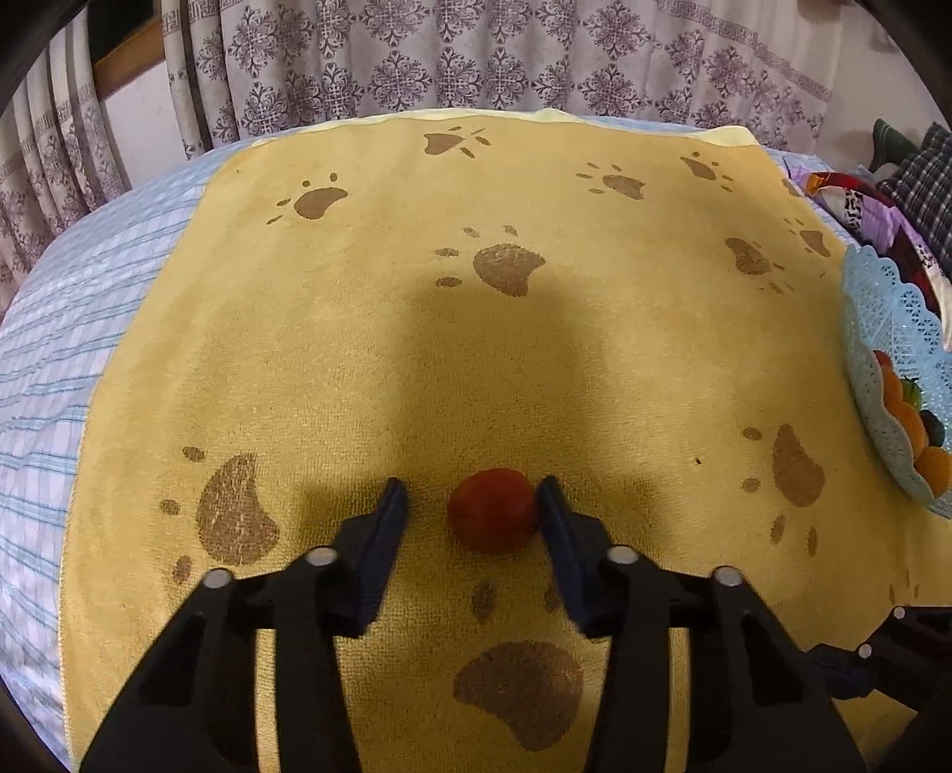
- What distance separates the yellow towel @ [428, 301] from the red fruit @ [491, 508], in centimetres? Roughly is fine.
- Somewhere around 10 centimetres.
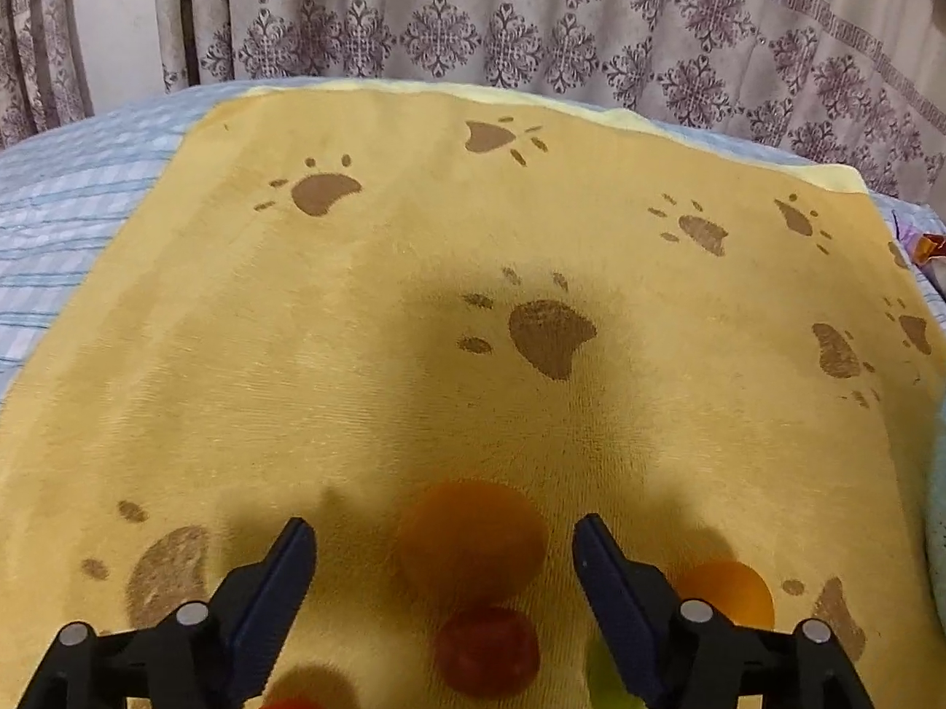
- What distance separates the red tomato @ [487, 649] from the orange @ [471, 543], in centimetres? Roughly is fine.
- Somewhere around 3 centimetres.
